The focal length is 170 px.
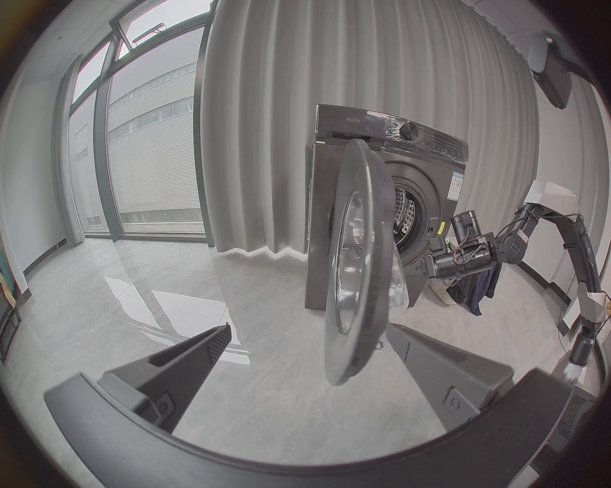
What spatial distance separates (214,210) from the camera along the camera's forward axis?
3.425ft

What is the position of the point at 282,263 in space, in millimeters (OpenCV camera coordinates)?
(-162, 141, 1155)

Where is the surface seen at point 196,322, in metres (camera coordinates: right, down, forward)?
(-0.520, 0.377, 0.661)

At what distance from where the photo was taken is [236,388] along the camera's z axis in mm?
435

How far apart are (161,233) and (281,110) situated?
1613mm

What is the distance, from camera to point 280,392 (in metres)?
0.442

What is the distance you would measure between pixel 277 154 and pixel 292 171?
138 mm

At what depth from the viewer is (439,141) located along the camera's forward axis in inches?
16.19

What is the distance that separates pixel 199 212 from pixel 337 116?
1.352m

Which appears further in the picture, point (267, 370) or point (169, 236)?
point (169, 236)

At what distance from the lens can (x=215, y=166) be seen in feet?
3.050

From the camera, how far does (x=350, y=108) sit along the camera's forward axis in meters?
0.399

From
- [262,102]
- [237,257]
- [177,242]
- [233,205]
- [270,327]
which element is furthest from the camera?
[177,242]

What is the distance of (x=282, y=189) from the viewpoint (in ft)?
3.353

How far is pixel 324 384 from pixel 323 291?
0.377 meters

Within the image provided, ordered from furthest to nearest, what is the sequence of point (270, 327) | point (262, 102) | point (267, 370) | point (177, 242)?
point (177, 242) → point (262, 102) → point (270, 327) → point (267, 370)

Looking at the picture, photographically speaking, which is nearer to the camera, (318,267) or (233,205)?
(318,267)

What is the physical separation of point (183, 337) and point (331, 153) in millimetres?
943

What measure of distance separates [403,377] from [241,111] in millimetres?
1538

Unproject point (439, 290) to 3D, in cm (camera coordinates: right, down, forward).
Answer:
(84.2, 29.2, 83.6)

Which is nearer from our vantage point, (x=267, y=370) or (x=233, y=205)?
(x=267, y=370)

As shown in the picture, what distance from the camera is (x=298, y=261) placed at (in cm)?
118.8

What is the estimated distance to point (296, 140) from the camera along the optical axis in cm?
88.3
